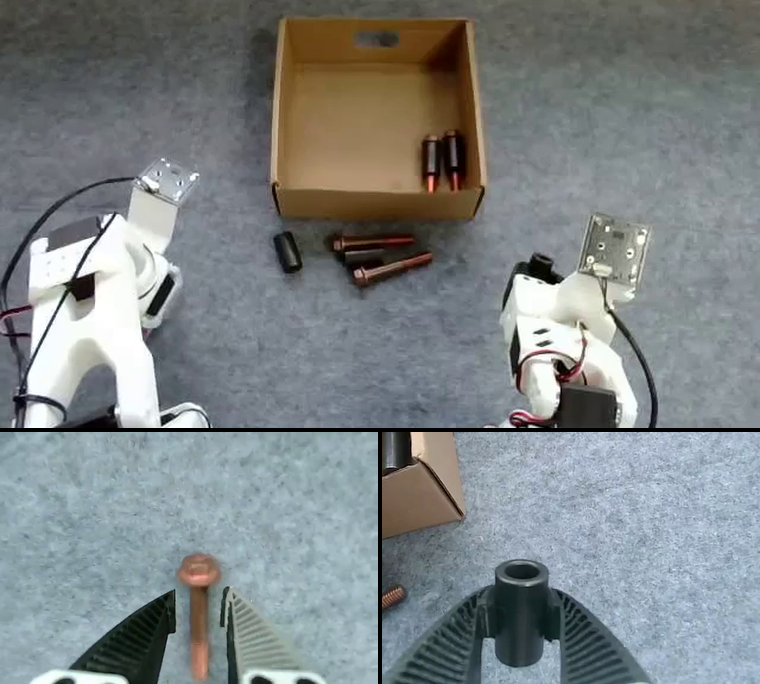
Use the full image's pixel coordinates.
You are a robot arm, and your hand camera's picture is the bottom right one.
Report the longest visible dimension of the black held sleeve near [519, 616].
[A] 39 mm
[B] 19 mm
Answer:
A
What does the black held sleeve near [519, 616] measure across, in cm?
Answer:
1.7 cm
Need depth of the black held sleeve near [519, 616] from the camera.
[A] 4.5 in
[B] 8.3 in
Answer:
A
